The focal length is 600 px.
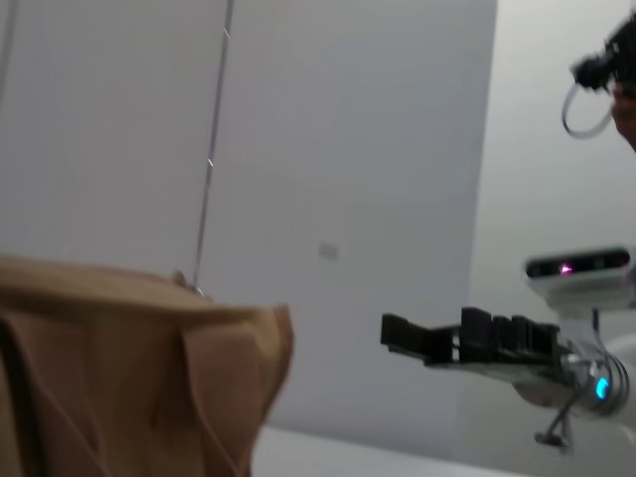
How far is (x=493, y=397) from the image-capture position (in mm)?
1325

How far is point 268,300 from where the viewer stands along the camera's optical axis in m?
0.854

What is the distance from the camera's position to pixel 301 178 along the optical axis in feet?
2.765

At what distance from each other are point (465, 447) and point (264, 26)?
0.991 meters

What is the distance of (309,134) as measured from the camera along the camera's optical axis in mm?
840

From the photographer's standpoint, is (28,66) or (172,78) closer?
(28,66)

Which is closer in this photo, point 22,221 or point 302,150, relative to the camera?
point 22,221

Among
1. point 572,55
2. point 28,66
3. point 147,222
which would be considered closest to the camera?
point 28,66

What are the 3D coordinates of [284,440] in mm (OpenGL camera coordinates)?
(-31, -229, -698)

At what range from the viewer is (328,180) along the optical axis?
2.731 ft

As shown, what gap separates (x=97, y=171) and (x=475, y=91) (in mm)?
473

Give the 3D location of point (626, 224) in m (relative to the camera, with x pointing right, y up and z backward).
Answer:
(0.710, 0.038, -1.379)

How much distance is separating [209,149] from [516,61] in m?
0.915

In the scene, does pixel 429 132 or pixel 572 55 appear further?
pixel 572 55

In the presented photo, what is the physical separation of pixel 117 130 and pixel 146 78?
0.270ft

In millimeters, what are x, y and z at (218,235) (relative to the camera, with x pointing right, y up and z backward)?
(-134, 9, -870)

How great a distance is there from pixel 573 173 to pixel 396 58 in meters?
0.789

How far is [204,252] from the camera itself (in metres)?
0.875

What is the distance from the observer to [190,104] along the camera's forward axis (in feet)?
2.664

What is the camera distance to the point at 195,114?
2.708 feet

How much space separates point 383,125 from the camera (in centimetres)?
81.3

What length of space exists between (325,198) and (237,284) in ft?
0.581

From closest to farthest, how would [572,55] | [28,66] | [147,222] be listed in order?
[28,66], [147,222], [572,55]
